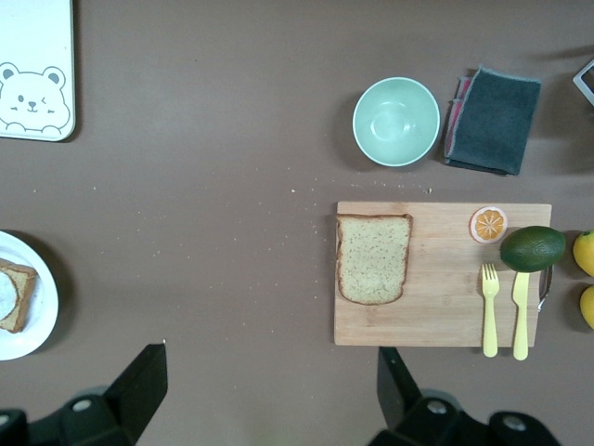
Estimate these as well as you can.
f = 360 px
How long would a straight line from the dark cloth @ (491, 119) to the wooden board @ (444, 317) be, in inches? Roughly is fine. Digits only.
12
How long would a straight line from pixel (32, 197) to pixel (232, 96) be, in inches? Roughly is fine. Digits only.
15
How long would a straight line from pixel (160, 294) to pixel (265, 402) be, in inches? Roughly is fine. Digits only.
10
